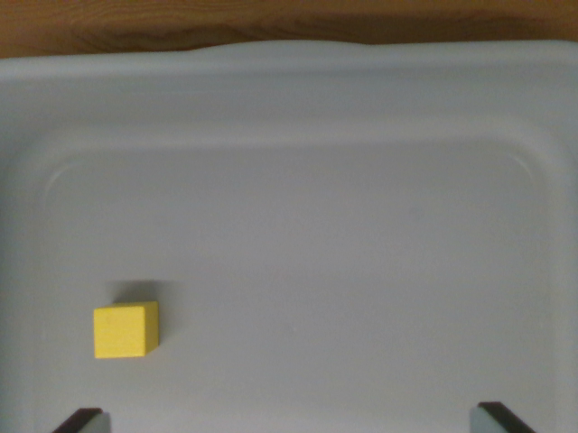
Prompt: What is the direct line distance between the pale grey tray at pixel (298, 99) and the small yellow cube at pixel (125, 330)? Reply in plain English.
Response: Estimated: 255 millimeters.

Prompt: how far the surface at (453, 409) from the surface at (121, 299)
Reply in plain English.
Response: Best guess: 327 millimeters.

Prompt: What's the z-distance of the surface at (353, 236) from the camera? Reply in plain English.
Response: About 523 millimeters.

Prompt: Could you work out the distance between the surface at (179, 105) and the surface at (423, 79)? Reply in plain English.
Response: My estimate is 215 millimeters.

